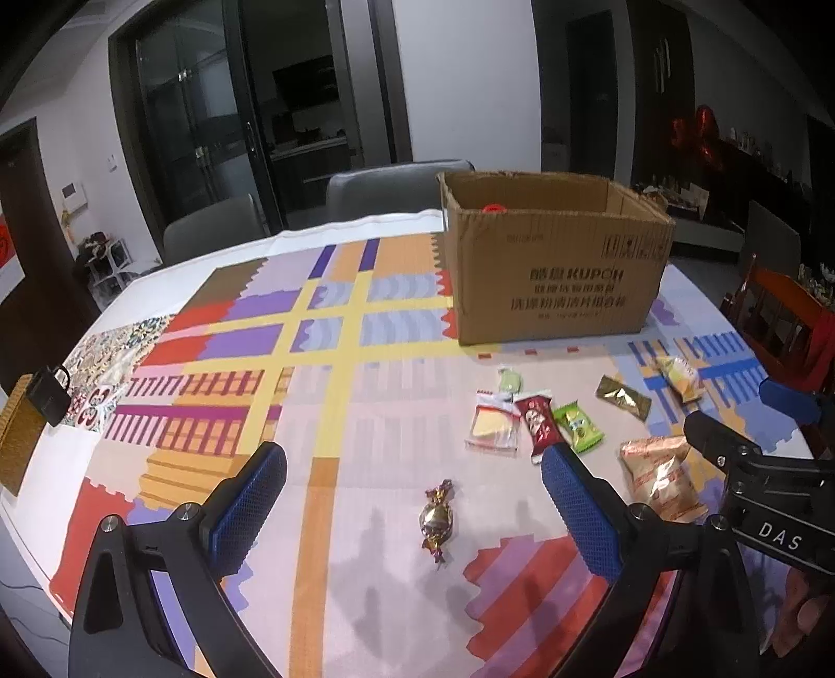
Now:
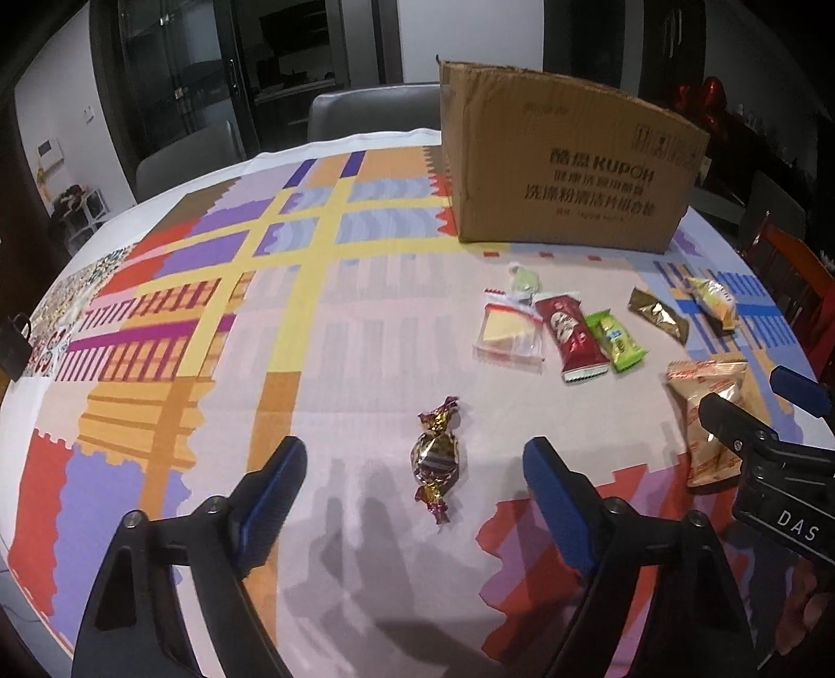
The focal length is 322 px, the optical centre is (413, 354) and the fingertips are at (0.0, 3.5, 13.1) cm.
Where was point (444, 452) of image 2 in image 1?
[441, 517]
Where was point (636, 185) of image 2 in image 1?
[607, 284]
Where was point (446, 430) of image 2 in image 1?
[443, 502]
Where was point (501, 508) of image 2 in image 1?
[481, 553]
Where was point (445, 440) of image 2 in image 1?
[442, 509]
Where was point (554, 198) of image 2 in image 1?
[535, 307]
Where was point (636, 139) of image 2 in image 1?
[605, 248]
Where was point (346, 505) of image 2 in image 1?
[373, 551]
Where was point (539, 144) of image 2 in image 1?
[520, 267]
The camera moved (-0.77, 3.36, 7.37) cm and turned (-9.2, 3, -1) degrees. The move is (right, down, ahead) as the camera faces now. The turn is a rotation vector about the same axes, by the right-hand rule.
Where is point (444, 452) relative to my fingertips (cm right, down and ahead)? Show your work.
In image 1: (441, 517)
Lens distortion: small
Without the rotation = (441, 517) rotated by (9.2, -3, 1) degrees = (421, 456)
Shift in x = 421 - 444 = -23 px
Pixels from centre = 421 - 413 = 8 px
Depth = (focal length × move right - pixels from centre × move ahead) / shift = (322 × (-0.77) - 8 × 7.37) / (-23) = (-247.94 - 58.96) / (-23) = -306.9 / (-23) = 13.3 cm
Right of the camera ≈ 1.3 cm
Down from the camera ≈ 4.2 cm
Offset = (right, down, depth) - fingertips = (1.3, 4.2, 13.3) - (0.0, 3.5, 13.1) = (1.3, 0.7, 0.2) cm
Between the fingers? yes
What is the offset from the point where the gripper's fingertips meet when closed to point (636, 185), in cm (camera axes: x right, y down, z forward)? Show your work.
In image 1: (607, 284)
Lens distortion: too large to triangulate
Depth by eye ≈ 19.6 cm
Right of the camera ≈ 18.9 cm
Down from the camera ≈ -14.4 cm
Offset = (right, down, depth) - fingertips = (18.9, -14.4, 19.6) - (0.0, 3.5, 13.1) = (18.9, -17.9, 6.5) cm
Between the fingers? no
